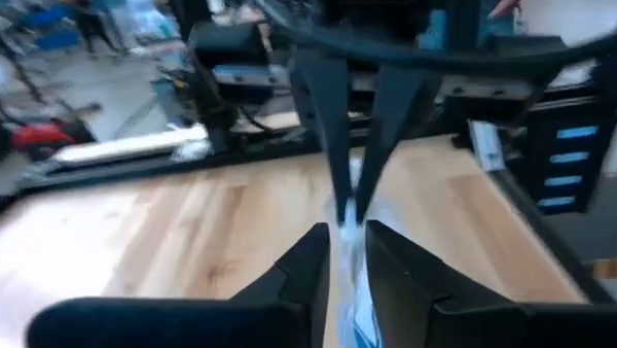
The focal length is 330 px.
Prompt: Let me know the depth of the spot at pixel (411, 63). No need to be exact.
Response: Roughly 14 centimetres from the viewpoint.

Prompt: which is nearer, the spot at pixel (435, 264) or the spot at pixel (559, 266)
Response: Should be the spot at pixel (435, 264).

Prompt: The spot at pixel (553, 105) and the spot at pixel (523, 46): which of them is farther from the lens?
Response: the spot at pixel (553, 105)

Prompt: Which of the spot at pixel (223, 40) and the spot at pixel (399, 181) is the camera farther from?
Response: The more distant is the spot at pixel (399, 181).

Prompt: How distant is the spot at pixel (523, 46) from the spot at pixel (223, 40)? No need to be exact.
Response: Approximately 16 centimetres.

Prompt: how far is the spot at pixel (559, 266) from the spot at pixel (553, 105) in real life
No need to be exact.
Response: Estimated: 30 centimetres.

